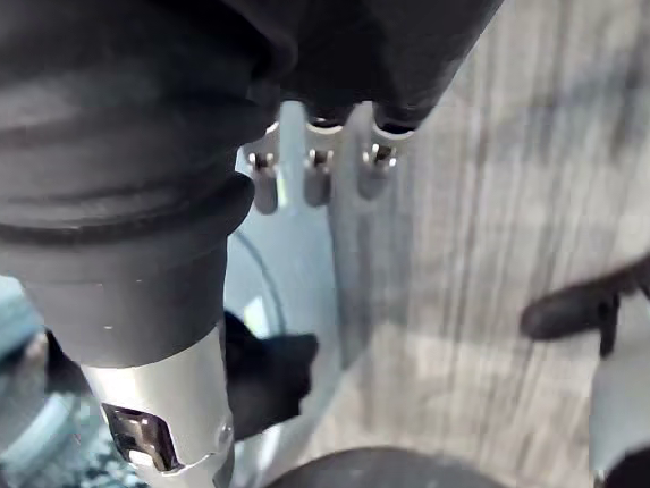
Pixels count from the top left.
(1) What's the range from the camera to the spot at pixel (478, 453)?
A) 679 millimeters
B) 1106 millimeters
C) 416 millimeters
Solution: A
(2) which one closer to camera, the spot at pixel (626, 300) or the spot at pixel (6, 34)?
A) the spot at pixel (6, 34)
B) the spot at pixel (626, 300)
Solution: A
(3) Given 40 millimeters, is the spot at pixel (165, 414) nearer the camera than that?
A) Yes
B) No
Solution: B
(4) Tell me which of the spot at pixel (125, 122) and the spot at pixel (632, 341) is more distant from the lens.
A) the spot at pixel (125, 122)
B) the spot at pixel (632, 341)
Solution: B
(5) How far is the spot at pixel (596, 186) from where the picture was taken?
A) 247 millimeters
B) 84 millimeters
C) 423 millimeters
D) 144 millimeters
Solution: C
